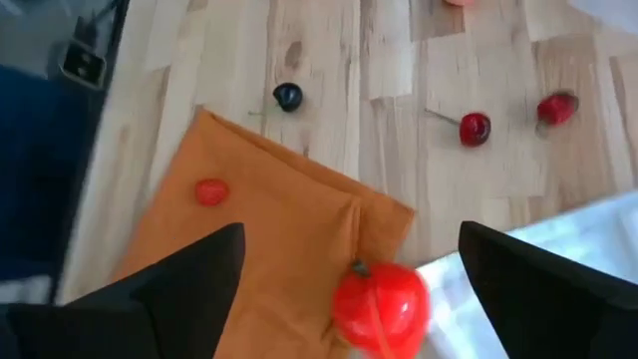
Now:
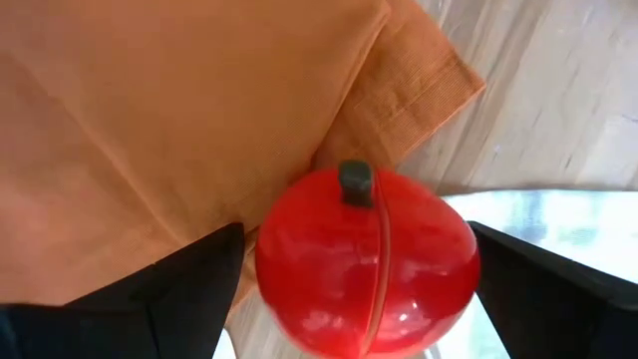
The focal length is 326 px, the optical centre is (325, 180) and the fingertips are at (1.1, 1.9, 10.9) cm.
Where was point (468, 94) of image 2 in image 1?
[409, 218]
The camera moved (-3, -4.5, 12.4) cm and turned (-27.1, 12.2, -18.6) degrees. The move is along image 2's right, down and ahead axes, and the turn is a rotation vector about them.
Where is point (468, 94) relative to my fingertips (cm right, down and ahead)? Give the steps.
Match in image 1: (409, 218)
Lens distortion: small
Without the rotation = (409, 218) rotated by (27.1, -12.2, 18.6) degrees = (349, 77)
Disparity in x = 349 - 468 = -119 px
Pixels from centre = 349 - 325 = 24 px
Depth = (focal length × move right - pixels from centre × move ahead) / disparity = (326 × (-3) - 24 × 12.4) / (-119) = (-978 - 297.6) / (-119) = -1275.6 / (-119) = 10.7 cm
Right of the camera = (x - centre x) × depth / focal length = (468 - 325) × 10.7 / 326 = 4.7 cm
Down from the camera = (y - centre y) × depth / focal length = (94 - 180) × 10.7 / 326 = -2.8 cm
Offset = (right, down, depth) - fingertips = (4.7, -2.8, 10.7) - (1.1, 1.9, 10.9) = (3.6, -4.7, -0.2) cm
Between the fingers? no
